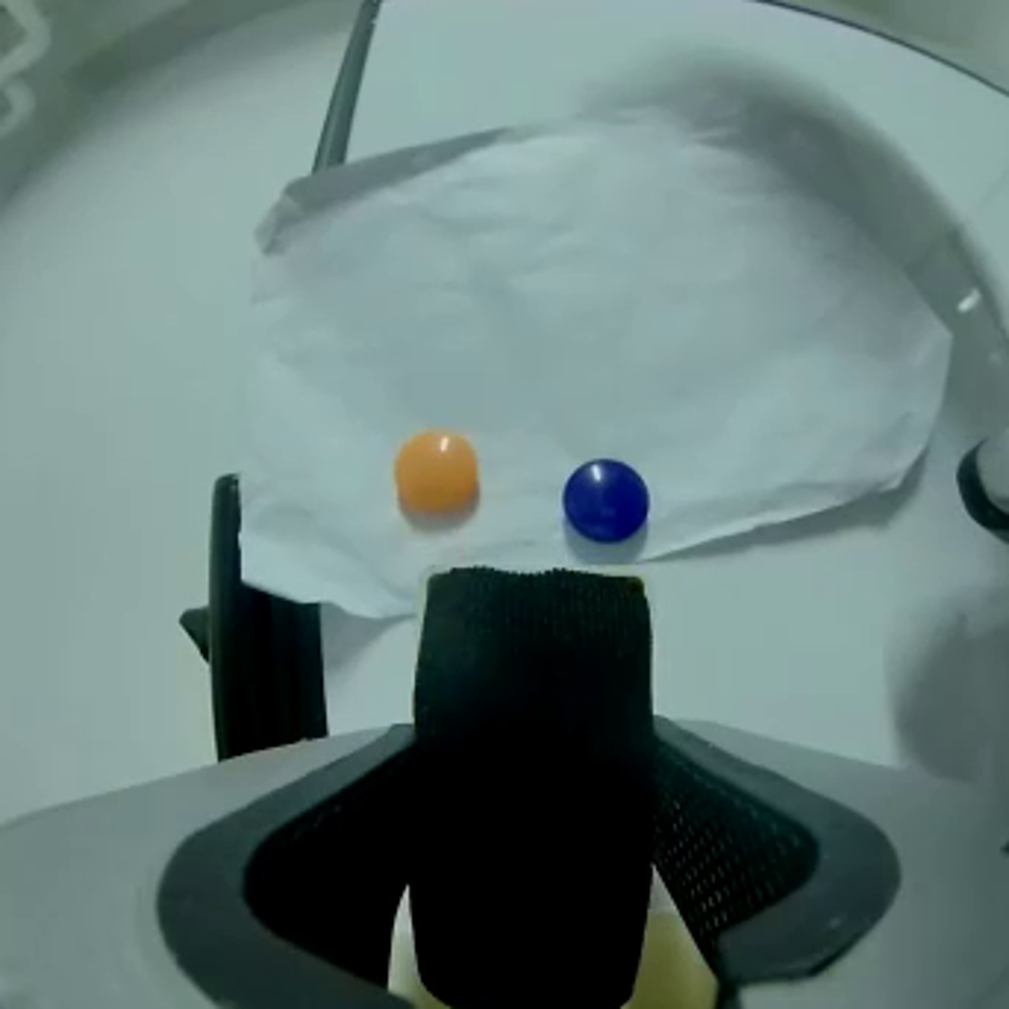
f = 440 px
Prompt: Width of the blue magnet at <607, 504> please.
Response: about 2.8 cm

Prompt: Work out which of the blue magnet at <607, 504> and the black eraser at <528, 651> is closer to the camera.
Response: the black eraser

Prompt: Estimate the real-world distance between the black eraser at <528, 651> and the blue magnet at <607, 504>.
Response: about 6.7 cm

